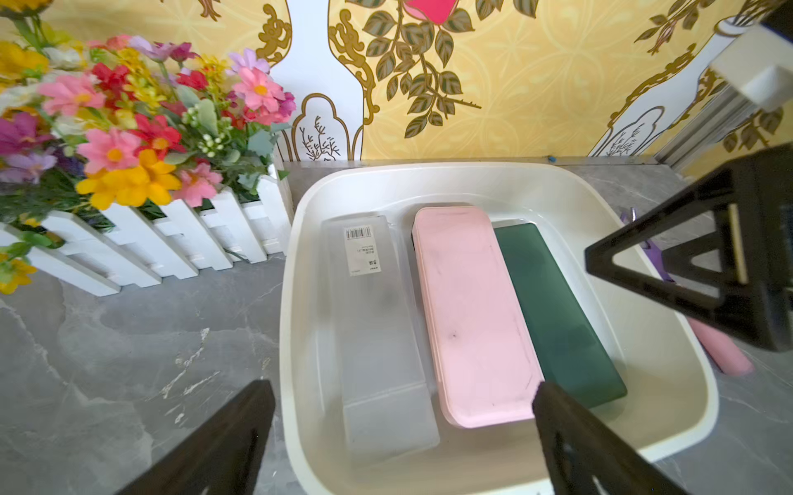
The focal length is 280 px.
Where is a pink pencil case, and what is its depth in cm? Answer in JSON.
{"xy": [488, 373], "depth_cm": 23.2}
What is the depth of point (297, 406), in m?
0.190
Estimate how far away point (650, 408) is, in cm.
25.4
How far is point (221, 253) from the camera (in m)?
0.290
